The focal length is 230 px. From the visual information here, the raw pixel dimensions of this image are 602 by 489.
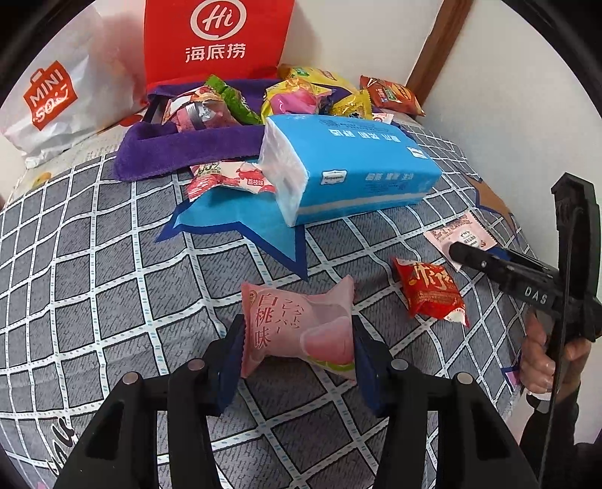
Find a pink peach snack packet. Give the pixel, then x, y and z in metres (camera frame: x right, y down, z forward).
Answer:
[301, 338], at (0.002, 0.034, 0.097)

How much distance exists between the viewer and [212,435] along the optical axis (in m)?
0.088

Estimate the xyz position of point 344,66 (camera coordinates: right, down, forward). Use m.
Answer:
(0.118, -0.481, 0.409)

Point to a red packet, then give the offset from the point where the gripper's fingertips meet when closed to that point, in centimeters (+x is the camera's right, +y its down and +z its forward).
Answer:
(432, 293), offset (9.1, -1.3, 0.4)

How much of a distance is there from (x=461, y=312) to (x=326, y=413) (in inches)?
4.53

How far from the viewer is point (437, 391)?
0.060 m

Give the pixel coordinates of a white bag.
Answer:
[56,98]

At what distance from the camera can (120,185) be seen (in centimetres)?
16.3

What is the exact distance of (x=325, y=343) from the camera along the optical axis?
0.095 meters

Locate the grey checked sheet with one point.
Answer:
(94, 282)

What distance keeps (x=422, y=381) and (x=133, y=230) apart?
0.197 metres

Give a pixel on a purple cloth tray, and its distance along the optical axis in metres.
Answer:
[169,149], 0.160 metres

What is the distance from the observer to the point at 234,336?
92mm

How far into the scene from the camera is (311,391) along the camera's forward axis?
11.0 cm

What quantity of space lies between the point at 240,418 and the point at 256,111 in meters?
0.347

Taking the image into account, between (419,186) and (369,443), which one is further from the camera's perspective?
(419,186)

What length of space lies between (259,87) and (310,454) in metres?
0.449

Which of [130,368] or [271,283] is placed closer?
[130,368]

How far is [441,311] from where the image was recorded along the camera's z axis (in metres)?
0.133

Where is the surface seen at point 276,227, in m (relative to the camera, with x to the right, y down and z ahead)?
(-0.015, -0.025, 0.173)

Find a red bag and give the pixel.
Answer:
[218,38]

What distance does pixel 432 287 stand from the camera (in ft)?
0.453

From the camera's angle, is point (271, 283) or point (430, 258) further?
point (430, 258)
